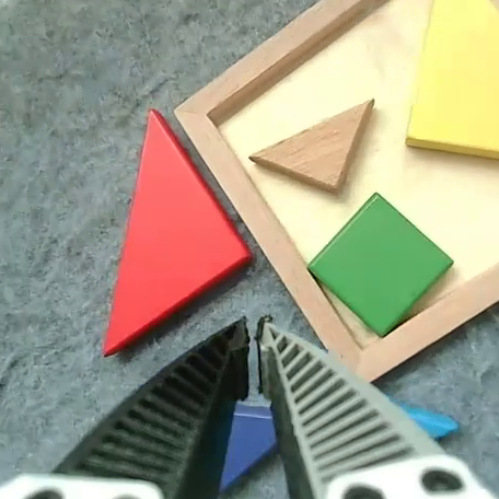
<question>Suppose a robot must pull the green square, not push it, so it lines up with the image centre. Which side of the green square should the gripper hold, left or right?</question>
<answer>left</answer>
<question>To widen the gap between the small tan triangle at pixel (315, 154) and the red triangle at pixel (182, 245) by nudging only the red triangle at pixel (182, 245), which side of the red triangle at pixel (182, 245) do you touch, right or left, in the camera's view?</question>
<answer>right</answer>
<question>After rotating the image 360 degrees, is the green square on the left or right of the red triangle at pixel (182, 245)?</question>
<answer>right</answer>
